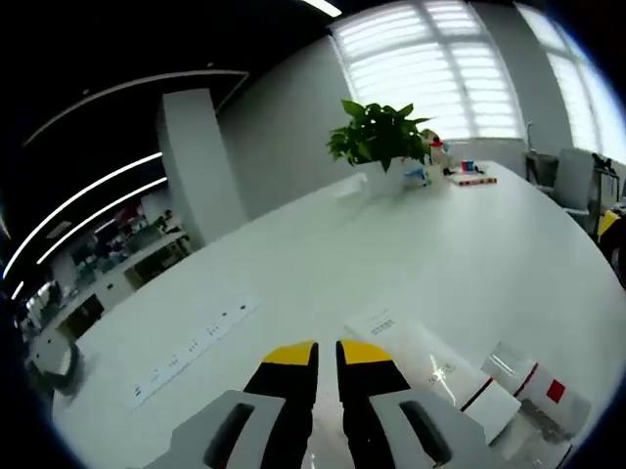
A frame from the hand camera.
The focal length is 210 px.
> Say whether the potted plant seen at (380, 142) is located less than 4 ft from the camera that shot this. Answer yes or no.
yes
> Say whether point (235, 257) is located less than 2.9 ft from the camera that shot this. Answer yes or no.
yes
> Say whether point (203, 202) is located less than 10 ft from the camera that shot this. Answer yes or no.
yes
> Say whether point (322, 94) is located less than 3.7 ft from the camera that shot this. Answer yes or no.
no
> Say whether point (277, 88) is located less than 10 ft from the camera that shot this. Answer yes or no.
yes
